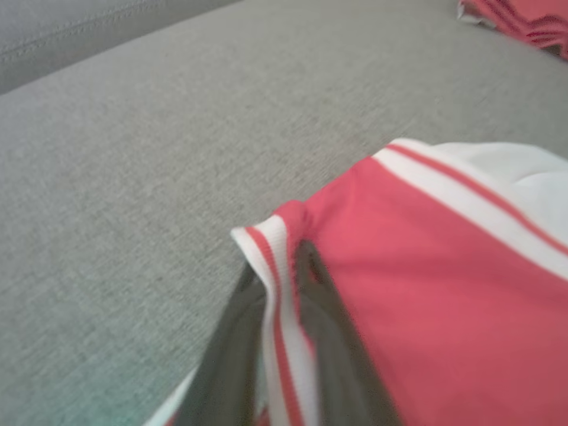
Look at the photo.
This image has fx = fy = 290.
Estimate how far from the lens point column 119, row 141 is. Report lengths in centimetres.
Answer: 13.5
what depth is point column 19, row 264 at
Report lengths in centimetres.
Answer: 9.9
What's the range from the camera to point column 202, row 58? Report lengths in centimetres.
Answer: 18.0
